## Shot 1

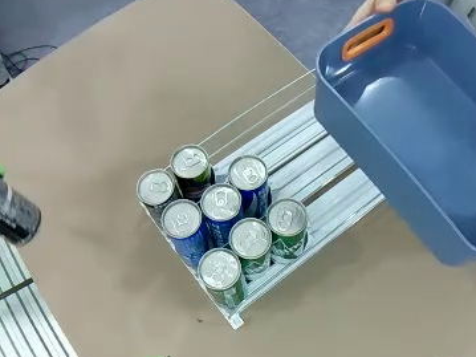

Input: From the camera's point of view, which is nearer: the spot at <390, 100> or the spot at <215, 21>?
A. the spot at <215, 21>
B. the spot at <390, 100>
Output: B. the spot at <390, 100>
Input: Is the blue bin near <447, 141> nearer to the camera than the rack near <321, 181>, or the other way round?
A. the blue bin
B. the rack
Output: A. the blue bin
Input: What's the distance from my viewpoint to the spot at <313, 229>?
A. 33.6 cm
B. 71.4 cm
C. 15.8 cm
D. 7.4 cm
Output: B. 71.4 cm
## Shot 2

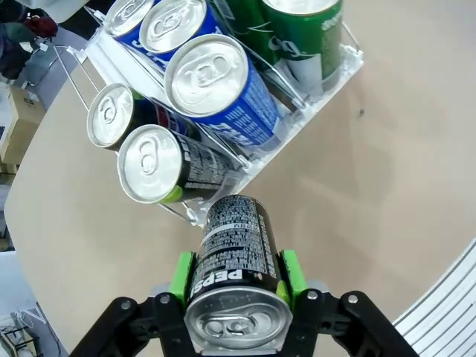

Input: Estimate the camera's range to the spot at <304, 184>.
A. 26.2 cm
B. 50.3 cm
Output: A. 26.2 cm
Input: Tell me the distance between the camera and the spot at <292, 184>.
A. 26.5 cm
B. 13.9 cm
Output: A. 26.5 cm
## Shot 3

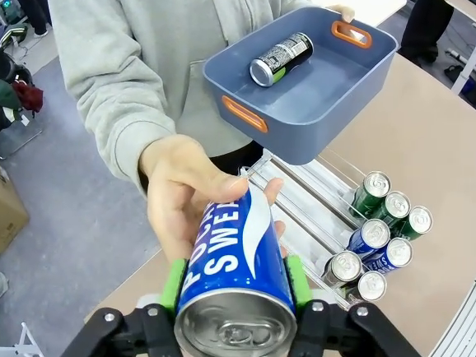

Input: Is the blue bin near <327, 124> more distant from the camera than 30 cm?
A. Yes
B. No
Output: A. Yes
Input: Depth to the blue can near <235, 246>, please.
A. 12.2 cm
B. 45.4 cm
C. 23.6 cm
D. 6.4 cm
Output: A. 12.2 cm
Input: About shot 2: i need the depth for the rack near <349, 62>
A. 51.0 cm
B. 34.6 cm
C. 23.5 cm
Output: C. 23.5 cm
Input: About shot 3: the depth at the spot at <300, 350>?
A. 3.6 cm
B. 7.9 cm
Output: B. 7.9 cm
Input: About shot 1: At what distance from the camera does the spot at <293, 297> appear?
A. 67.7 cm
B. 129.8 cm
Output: A. 67.7 cm
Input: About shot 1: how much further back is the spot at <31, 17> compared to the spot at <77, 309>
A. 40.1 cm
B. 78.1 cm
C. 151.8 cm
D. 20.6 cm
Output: C. 151.8 cm
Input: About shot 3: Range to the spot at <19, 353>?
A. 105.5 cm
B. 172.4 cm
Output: A. 105.5 cm
